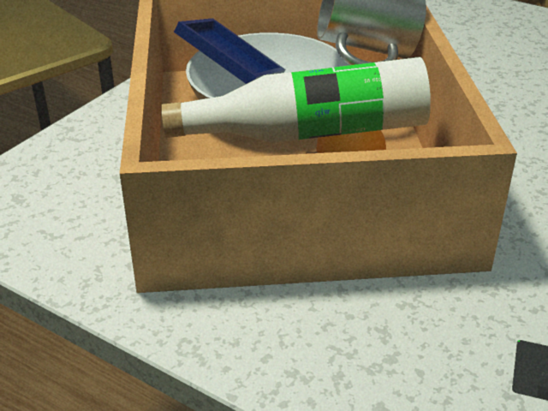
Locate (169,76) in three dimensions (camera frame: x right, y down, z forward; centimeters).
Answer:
(-12.5, -15.5, 95.0)

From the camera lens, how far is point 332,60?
0.884 metres

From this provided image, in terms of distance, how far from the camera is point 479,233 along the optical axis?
2.122 ft

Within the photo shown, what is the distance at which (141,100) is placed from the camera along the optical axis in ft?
2.188

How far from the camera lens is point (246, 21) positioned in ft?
3.052

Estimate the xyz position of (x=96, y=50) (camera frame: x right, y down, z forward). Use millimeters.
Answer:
(-359, -314, 1596)

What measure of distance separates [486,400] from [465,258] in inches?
5.39

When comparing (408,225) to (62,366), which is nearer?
(408,225)

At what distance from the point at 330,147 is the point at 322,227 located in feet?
0.399

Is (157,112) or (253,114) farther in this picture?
(157,112)

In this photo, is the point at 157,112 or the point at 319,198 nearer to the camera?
the point at 319,198

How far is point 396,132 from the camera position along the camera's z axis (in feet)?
2.783

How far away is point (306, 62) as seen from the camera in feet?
2.984

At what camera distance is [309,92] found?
0.674m

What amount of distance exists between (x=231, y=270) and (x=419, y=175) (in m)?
0.169

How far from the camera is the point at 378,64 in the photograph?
68.9 cm

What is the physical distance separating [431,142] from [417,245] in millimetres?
175
